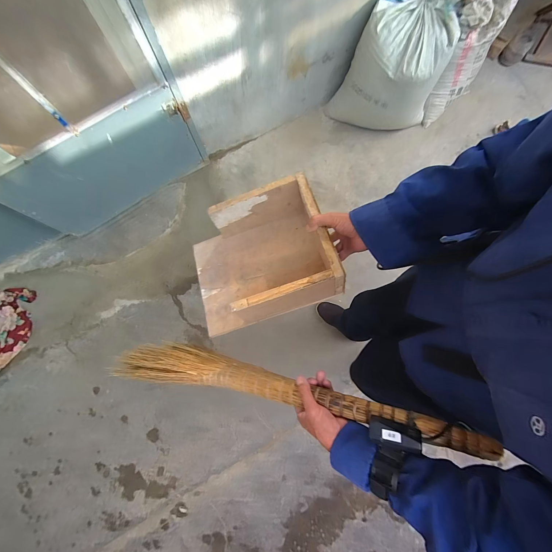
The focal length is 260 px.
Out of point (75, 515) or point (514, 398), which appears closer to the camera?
point (514, 398)

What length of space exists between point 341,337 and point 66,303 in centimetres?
137.4

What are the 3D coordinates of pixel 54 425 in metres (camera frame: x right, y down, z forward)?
(-1.006, 0.678, 1.186)

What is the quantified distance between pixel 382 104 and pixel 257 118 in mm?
631

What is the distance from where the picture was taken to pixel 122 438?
117.0cm

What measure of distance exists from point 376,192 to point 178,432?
1.554m

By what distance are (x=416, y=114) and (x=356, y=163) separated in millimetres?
399

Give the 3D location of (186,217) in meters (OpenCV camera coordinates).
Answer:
(-0.475, -0.313, 1.391)

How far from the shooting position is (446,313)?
420 millimetres

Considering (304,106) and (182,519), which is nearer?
(182,519)

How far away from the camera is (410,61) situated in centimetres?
111.6

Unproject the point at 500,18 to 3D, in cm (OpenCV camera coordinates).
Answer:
(106.1, -121.8, 122.1)

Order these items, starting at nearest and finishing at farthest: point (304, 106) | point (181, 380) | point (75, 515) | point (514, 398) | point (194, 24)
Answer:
point (514, 398) < point (181, 380) < point (194, 24) < point (75, 515) < point (304, 106)

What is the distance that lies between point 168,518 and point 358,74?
7.166ft

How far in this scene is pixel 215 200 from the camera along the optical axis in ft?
4.643

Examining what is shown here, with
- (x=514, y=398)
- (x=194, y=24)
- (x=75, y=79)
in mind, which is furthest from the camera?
(x=194, y=24)

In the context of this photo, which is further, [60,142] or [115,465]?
[115,465]

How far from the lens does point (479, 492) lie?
0.271 m

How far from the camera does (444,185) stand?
14.25 inches

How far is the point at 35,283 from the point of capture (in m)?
1.325

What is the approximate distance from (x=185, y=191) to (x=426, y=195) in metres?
1.312

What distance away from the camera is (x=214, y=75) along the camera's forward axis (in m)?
1.054

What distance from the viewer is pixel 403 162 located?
150.5 centimetres
